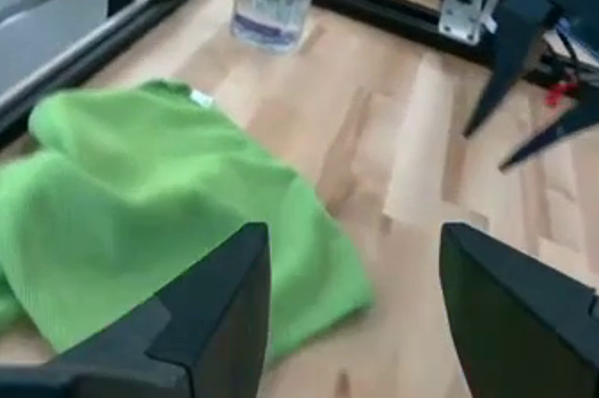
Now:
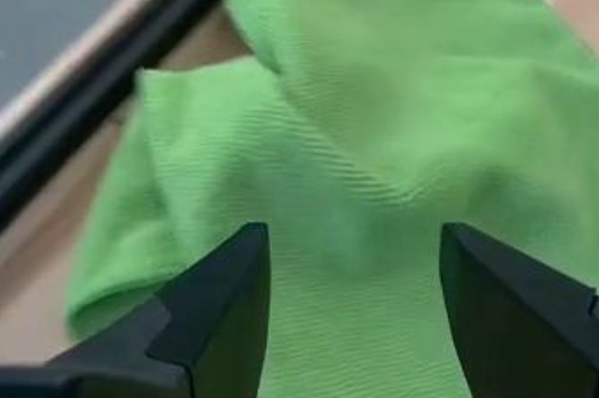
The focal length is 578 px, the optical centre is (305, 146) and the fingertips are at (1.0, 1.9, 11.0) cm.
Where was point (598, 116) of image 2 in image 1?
[267, 181]
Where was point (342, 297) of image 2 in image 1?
[106, 283]
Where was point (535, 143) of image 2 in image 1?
[226, 191]
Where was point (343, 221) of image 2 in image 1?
[105, 231]
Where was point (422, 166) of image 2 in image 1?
[156, 204]
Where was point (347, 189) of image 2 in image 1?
[107, 209]
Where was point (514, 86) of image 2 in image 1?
[214, 165]
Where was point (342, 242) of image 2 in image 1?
[103, 246]
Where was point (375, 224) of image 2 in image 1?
[126, 233]
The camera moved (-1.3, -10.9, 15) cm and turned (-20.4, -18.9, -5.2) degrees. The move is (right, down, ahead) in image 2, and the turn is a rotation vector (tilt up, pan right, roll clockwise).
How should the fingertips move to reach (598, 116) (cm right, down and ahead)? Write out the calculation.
Same point in image 1: (267, 181)
Lens distortion: small
With the camera's turn undone = (267, 181) rotated by (20.4, 18.9, 5.2) degrees = (473, -29)
Shift in y = -29 - 116 = -145 px
Pixels from centre = -29 - 146 = -175 px
Depth = (focal length * move down - pixels from centre * move ahead) / shift = (578 * (-10.9) - (-175) * 15) / (-145) = (-6300.2 - (-2625)) / (-145) = -3675.2 / (-145) = 25.3 cm
Right of the camera = (x - centre x) * depth / focal length = (598 - 305) * 25.3 / 578 = 12.8 cm
Down from the camera = (y - centre y) * depth / focal length = (116 - 146) * 25.3 / 578 = -1.3 cm
Offset = (right, down, depth) - fingertips = (12.8, -1.3, 25.3) - (1.0, 1.9, 11.0) = (11.8, -3.2, 14.3) cm
Between the fingers? no
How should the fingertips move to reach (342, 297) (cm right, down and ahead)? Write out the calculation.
Same point in image 1: (106, 283)
Lens distortion: small
With the camera's turn undone = (106, 283) rotated by (20.4, 18.9, 5.2) degrees = (305, 62)
Shift in y = 62 - 297 = -235 px
Pixels from centre = 62 - 146 = -84 px
Depth = (focal length * move down - pixels from centre * move ahead) / shift = (578 * (-10.9) - (-84) * 15) / (-235) = (-6300.2 - (-1260)) / (-235) = -5040.2 / (-235) = 21.4 cm
Right of the camera = (x - centre x) * depth / focal length = (342 - 305) * 21.4 / 578 = 1.4 cm
Down from the camera = (y - centre y) * depth / focal length = (297 - 146) * 21.4 / 578 = 5.6 cm
Offset = (right, down, depth) - fingertips = (1.4, 5.6, 21.4) - (1.0, 1.9, 11.0) = (0.4, 3.7, 10.4) cm
Between the fingers? no
